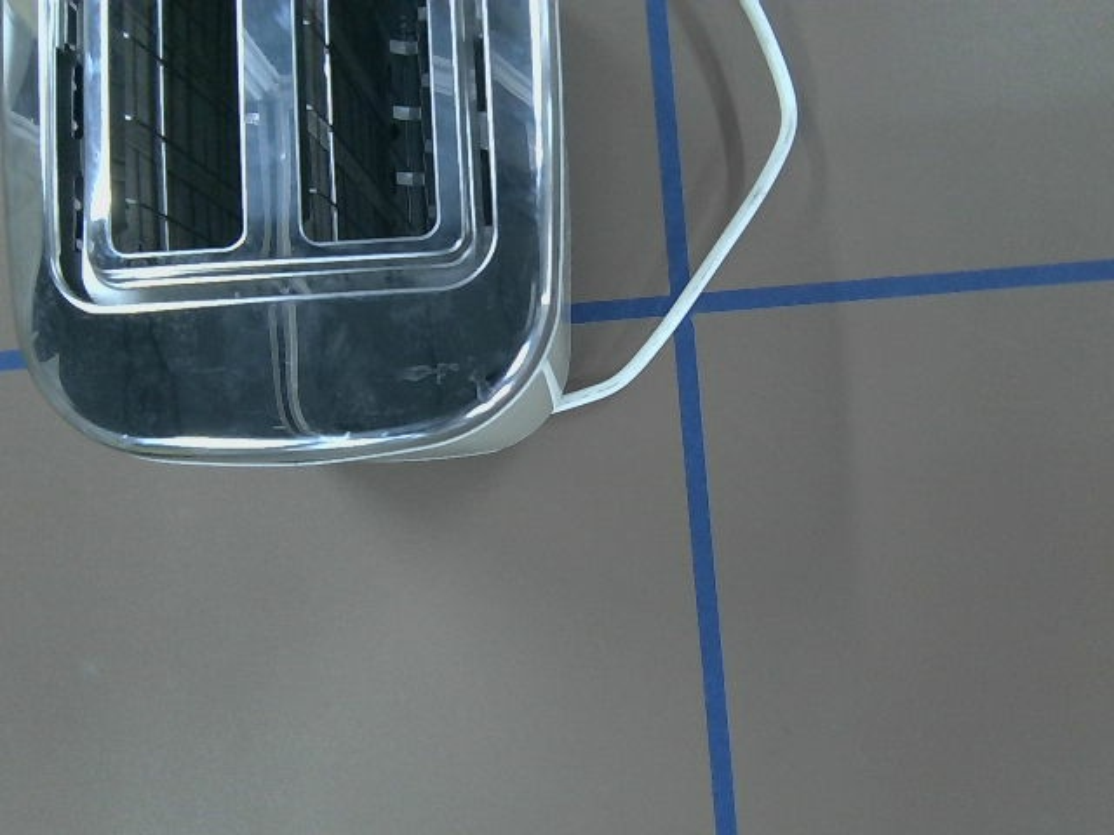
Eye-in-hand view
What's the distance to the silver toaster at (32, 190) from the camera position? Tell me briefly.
It's about 0.222 meters away.

